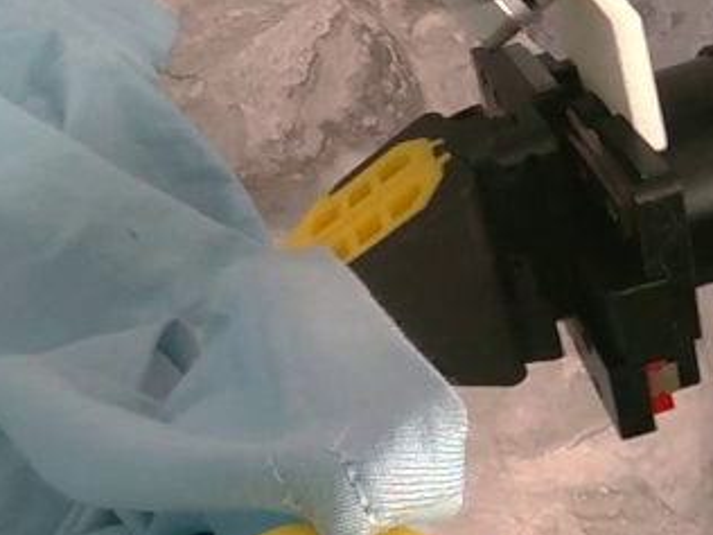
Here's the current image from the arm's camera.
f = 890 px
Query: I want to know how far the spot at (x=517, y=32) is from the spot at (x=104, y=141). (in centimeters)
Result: 21.7 cm
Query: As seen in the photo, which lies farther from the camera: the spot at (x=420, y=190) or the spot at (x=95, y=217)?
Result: The spot at (x=95, y=217)
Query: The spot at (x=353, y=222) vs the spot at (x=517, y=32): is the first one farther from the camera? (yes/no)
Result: Yes
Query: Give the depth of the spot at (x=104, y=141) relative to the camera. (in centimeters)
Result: 36.1 cm
